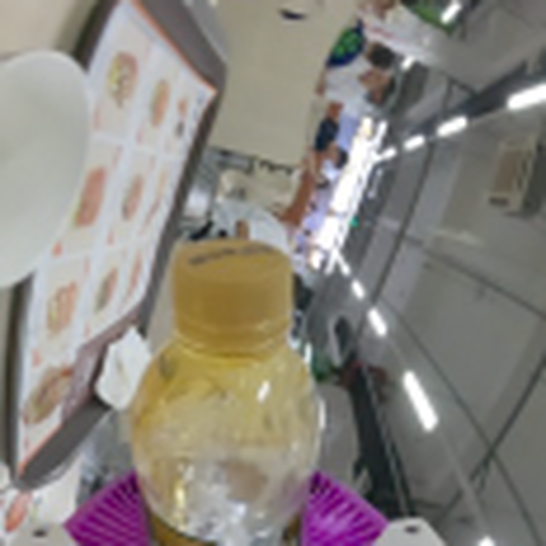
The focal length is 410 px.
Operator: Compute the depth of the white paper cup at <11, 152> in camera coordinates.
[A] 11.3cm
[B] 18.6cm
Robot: [A]
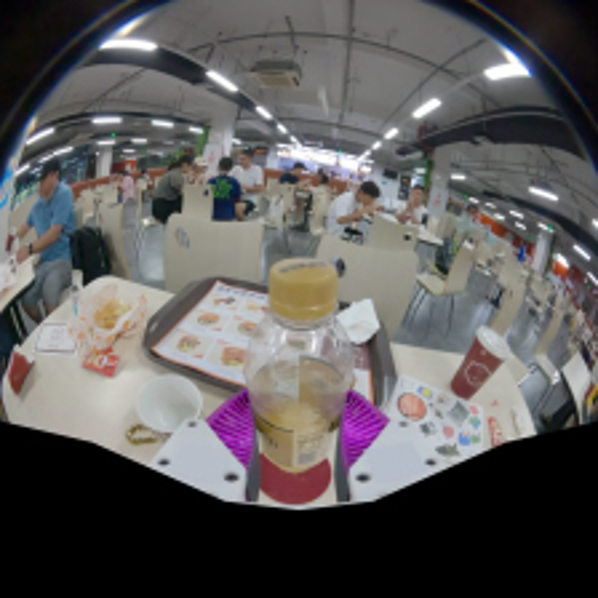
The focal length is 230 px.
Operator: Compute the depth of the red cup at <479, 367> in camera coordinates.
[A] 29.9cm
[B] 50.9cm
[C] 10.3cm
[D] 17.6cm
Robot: [A]
